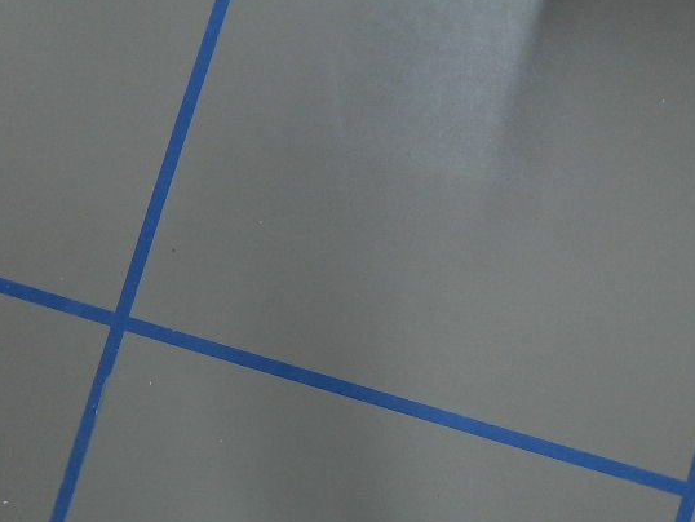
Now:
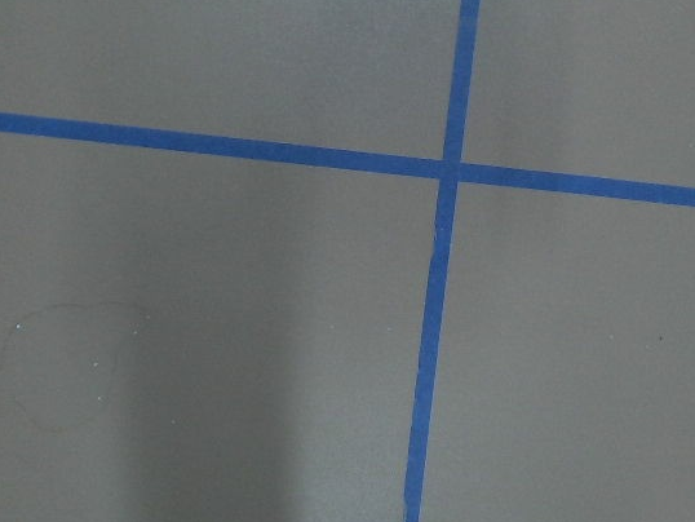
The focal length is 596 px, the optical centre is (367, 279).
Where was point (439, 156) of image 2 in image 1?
[685, 478]
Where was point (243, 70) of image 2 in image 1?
[540, 382]
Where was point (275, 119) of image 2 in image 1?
[558, 425]
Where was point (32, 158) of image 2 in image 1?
[361, 421]
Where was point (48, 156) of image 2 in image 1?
[373, 422]
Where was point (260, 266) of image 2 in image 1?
out of view
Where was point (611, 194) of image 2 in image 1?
out of view
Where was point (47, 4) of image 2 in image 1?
[397, 305]
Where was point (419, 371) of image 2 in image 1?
out of view
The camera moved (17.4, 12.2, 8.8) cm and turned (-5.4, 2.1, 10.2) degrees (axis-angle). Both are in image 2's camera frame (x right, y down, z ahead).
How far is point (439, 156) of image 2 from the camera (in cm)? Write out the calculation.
Match in image 1: (685, 478)
Lens distortion: small
Corrected for the turn = (685, 478) rotated by (5.4, -2.1, -10.2) degrees = (675, 360)
Parallax in x = 675 - 439 = 236 px
Pixels from centre = 675 - 367 = 308 px
Depth = (focal length × move right - pixels from centre × move ahead) / parallax = (596 × 17.4 - 308 × 8.8) / 236 = (10370.4 - 2710.4) / 236 = 7660 / 236 = 32.5 cm
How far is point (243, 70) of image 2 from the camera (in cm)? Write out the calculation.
Match in image 1: (540, 382)
Lens distortion: small
Corrected for the turn = (540, 382) rotated by (5.4, -2.1, -10.2) degrees = (525, 295)
Parallax in x = 525 - 243 = 282 px
Pixels from centre = 525 - 367 = 158 px
Depth = (focal length × move right - pixels from centre × move ahead) / parallax = (596 × 17.4 - 158 × 8.8) / 282 = (10370.4 - 1390.4) / 282 = 8980 / 282 = 31.8 cm
